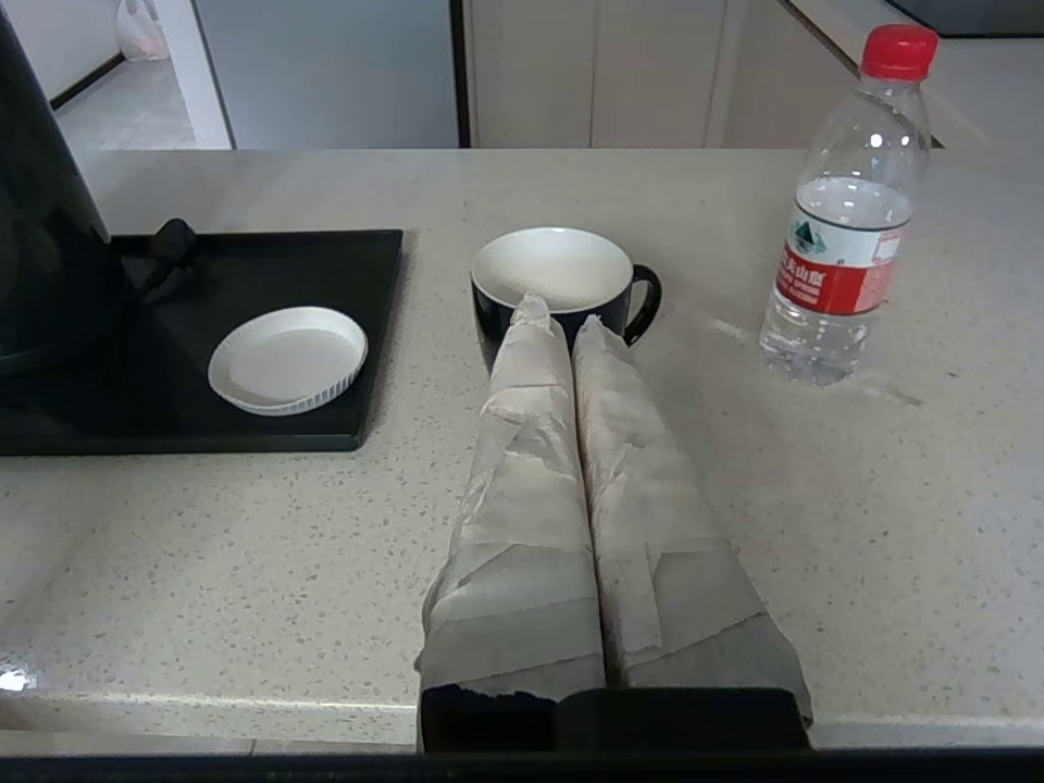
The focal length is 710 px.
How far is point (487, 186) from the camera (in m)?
0.648
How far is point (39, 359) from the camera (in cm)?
47.0
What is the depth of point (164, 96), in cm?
281.2
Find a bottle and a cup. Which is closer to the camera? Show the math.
Bottle: pixel (843, 218), depth ≈ 38.4 cm
Cup: pixel (554, 273), depth ≈ 45.3 cm
Depths: 38.4 < 45.3
Closer to the camera: bottle
